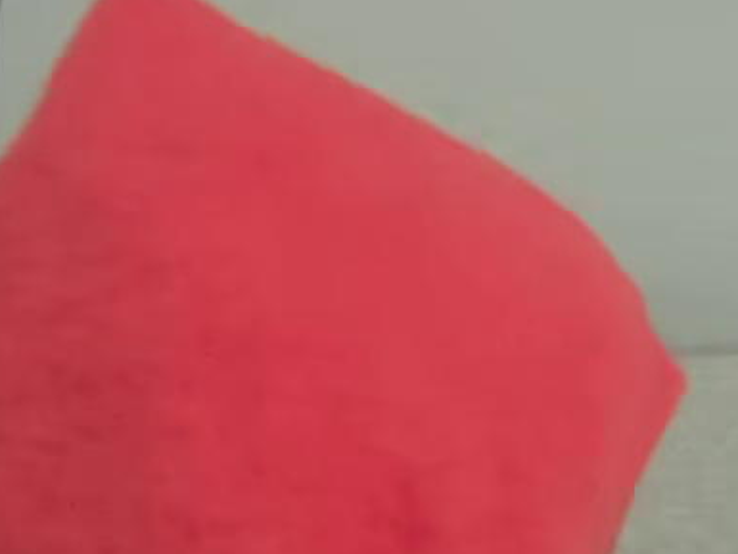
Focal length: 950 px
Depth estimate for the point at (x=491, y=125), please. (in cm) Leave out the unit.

61.2

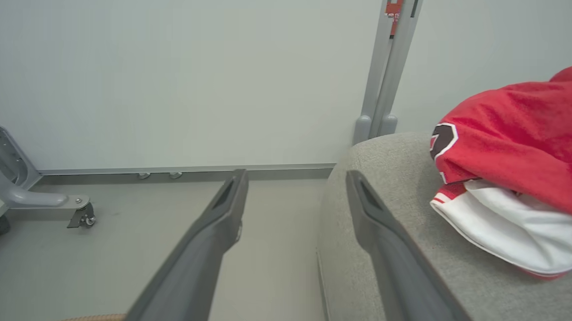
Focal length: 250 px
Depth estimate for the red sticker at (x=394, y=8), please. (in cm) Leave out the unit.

48.4

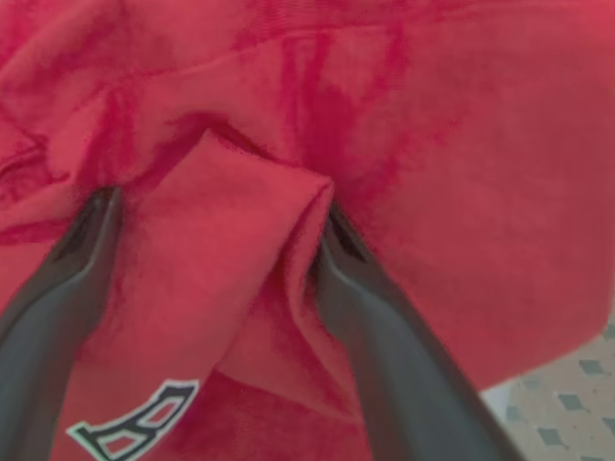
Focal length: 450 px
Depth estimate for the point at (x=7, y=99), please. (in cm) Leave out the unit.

8.1

